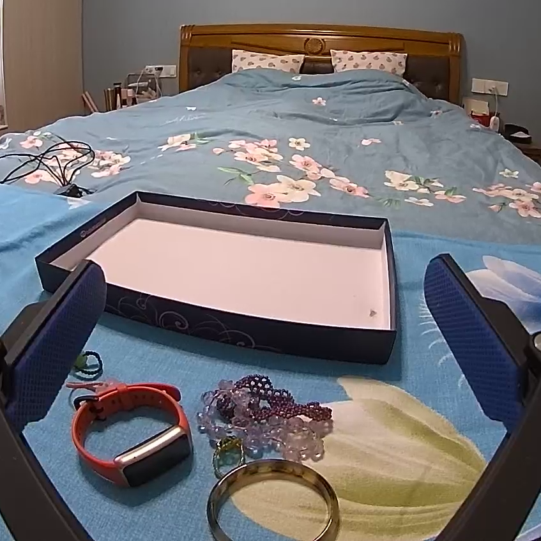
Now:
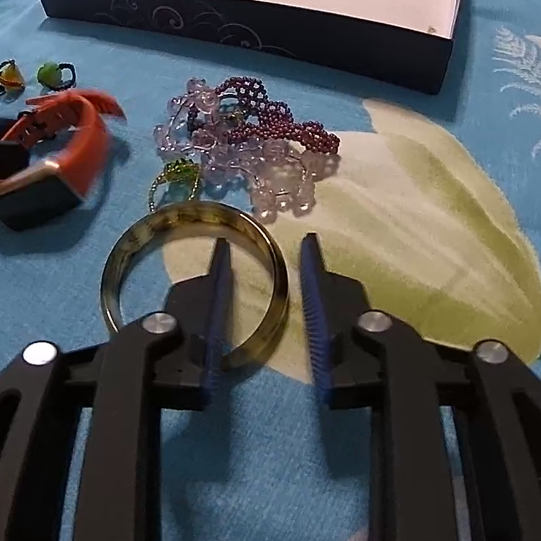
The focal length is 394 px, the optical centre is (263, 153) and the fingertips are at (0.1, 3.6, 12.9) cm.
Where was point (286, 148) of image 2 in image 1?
[299, 421]
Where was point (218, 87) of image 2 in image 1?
[235, 383]
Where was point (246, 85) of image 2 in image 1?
[255, 380]
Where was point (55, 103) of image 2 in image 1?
[115, 392]
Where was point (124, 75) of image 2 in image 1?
[145, 367]
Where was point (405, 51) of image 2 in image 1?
[362, 342]
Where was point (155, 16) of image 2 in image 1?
[162, 317]
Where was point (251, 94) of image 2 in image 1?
[260, 385]
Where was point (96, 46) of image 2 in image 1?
[110, 336]
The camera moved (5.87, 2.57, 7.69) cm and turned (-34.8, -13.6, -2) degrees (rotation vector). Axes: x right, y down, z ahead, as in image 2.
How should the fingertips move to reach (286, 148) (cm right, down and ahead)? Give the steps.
Match in image 1: (299, 421)
Lens distortion: large, but it mostly cancels out here
Corrected for the turn = (299, 421) rotated by (34.8, 13.6, 2) degrees = (380, 155)
Disparity in x = 380 - 286 = 94 px
Pixels from centre = 380 - 263 = 117 px
Depth = (focal length × move right - pixels from centre × move ahead) / disparity = (394 × 5.87 - 117 × 7.69) / 94 = (2312.78 - 899.73) / 94 = 1413.05 / 94 = 15.0 cm
Right of the camera = (x - centre x) × depth / focal length = (286 - 263) × 15.0 / 394 = 0.9 cm
Down from the camera = (y - centre y) × depth / focal length = (148 - 153) × 15.0 / 394 = -0.2 cm
From the fingertips = (right, down, depth) - fingertips = (0.9, -0.2, 15.0) - (0.1, 3.6, 12.9) = (0.8, -3.8, 2.1) cm
Between the fingers? no
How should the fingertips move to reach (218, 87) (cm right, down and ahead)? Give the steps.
Match in image 1: (235, 383)
Lens distortion: large, but it mostly cancels out here
Corrected for the turn = (235, 383) rotated by (34.8, 13.6, 2) degrees = (326, 122)
Disparity in x = 326 - 218 = 108 px
Pixels from centre = 326 - 263 = 63 px
Depth = (focal length × move right - pixels from centre × move ahead) / disparity = (394 × 5.87 - 63 × 7.69) / 108 = (2312.78 - 484.47) / 108 = 1828.31 / 108 = 16.9 cm
Right of the camera = (x - centre x) × depth / focal length = (218 - 263) × 16.9 / 394 = -1.9 cm
Down from the camera = (y - centre y) × depth / focal length = (87 - 153) × 16.9 / 394 = -2.8 cm
From the fingertips = (right, down, depth) - fingertips = (-1.9, -2.8, 16.9) - (0.1, 3.6, 12.9) = (-2.0, -6.4, 4.0) cm
Between the fingers? no
